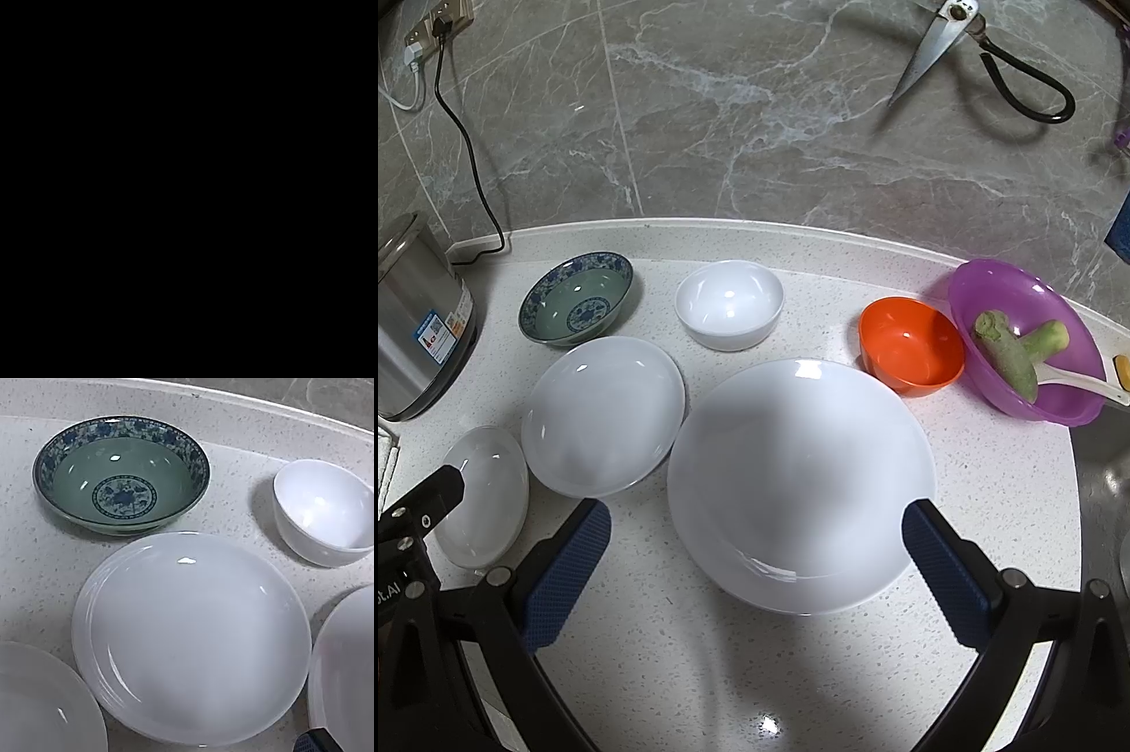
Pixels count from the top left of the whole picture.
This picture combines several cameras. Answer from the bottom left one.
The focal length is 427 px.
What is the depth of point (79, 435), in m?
0.437
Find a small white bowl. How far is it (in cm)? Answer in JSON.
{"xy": [330, 510], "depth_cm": 42.8}
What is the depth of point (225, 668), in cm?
33.7
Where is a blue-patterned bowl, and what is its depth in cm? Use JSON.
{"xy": [121, 484], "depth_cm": 43.6}
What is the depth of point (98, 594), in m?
0.344
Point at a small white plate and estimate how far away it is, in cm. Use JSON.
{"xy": [0, 748], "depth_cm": 29.1}
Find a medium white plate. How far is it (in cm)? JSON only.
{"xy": [190, 639], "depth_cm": 35.1}
